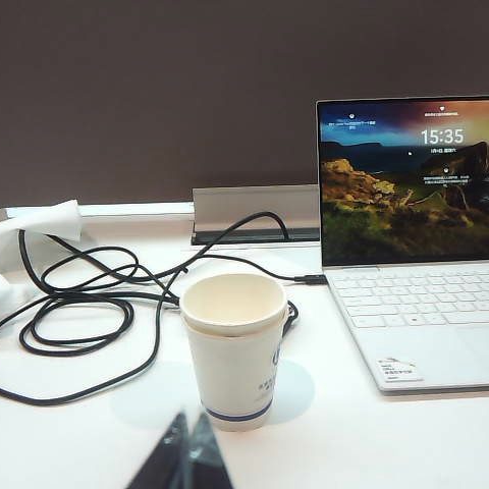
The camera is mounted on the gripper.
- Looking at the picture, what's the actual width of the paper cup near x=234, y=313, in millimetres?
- 59 millimetres
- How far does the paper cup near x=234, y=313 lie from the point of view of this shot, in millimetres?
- 346 millimetres
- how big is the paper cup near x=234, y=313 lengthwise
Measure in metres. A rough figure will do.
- 0.11 metres
